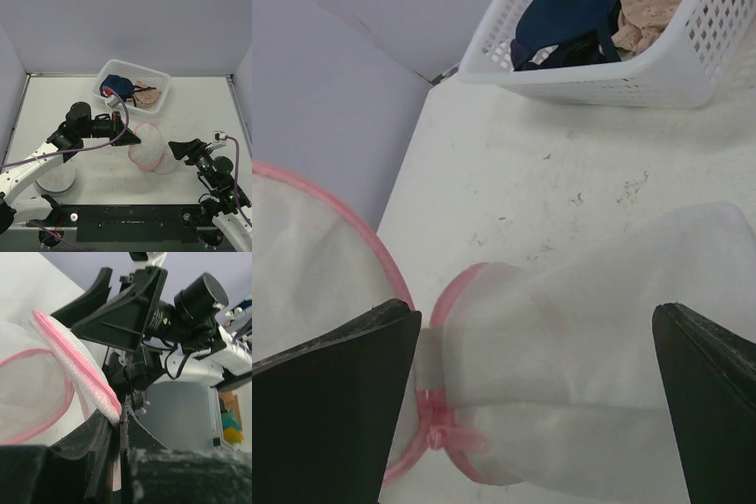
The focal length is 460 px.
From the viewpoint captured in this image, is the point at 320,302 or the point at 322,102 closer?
the point at 320,302

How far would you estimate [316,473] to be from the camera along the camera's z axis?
0.290ft

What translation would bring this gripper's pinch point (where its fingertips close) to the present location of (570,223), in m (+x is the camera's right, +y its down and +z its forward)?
(0.058, -0.047, 0.310)

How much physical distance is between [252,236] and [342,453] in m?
0.11

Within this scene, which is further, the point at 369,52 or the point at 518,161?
the point at 369,52

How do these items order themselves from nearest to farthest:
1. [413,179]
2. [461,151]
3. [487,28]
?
1. [487,28]
2. [461,151]
3. [413,179]

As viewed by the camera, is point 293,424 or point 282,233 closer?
point 293,424

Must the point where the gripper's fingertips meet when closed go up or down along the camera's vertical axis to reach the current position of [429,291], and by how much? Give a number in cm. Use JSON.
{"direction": "down", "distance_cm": 3.6}

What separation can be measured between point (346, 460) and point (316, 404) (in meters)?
0.02

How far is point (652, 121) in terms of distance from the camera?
425 mm

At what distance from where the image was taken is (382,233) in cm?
84.5

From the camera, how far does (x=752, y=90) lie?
35.0cm

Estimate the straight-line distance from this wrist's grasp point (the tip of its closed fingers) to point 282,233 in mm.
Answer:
98

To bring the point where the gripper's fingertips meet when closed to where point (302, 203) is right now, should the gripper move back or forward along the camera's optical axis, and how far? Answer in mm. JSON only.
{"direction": "forward", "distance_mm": 28}

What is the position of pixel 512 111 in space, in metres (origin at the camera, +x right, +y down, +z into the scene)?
(0.014, -0.199, 0.649)

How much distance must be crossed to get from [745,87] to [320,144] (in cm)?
74.0

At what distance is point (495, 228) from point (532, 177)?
0.257 ft

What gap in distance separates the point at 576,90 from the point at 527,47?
4.98 inches

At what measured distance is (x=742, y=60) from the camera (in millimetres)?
368

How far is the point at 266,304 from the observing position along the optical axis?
171 mm

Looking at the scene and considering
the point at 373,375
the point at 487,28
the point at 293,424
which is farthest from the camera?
the point at 487,28

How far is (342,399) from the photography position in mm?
99

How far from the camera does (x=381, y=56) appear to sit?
94.3 centimetres

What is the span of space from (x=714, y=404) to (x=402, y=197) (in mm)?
795

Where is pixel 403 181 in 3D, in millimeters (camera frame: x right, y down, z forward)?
(-186, -133, 871)

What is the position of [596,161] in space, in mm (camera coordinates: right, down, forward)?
(96, -94, 465)

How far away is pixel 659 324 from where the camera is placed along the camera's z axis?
138 millimetres
